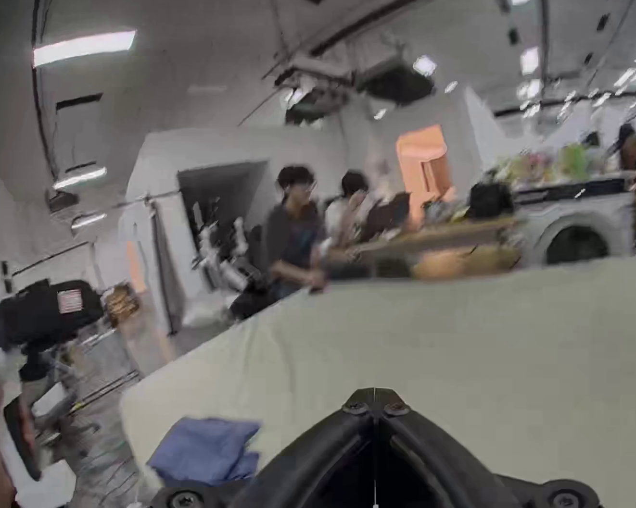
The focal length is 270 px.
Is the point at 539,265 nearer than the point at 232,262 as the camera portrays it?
Yes

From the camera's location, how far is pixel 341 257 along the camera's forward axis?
4.742 ft

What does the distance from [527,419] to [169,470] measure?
2.210 ft

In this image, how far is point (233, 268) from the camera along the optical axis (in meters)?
3.250

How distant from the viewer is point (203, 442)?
18.80 inches

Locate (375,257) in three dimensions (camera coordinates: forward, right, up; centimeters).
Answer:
(132.2, 28.3, -1.6)

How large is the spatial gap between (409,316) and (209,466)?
71.8cm

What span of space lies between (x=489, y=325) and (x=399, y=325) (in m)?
0.283

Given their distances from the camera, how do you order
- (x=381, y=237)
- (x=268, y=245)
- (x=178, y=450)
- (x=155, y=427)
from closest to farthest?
(x=178, y=450)
(x=155, y=427)
(x=381, y=237)
(x=268, y=245)

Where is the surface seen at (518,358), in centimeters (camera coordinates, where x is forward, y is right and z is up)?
(42.1, 40.0, -21.2)

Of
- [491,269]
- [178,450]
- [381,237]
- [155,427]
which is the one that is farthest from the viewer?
[381,237]

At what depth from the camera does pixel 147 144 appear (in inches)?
148.77

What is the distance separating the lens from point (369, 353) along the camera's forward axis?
685 mm

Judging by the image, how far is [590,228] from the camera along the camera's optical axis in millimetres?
788

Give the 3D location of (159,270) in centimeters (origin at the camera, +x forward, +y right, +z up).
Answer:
(375.1, -240.0, -20.5)

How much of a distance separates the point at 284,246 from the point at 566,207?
59.84 inches

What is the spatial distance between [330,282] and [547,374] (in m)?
1.424

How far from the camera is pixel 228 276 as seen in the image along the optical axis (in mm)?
3185

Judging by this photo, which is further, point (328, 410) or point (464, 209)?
point (464, 209)

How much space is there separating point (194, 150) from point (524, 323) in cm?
503.6

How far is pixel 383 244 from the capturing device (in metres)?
1.330

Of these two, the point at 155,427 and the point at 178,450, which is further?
the point at 155,427

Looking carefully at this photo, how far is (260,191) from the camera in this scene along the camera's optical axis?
547.4 cm
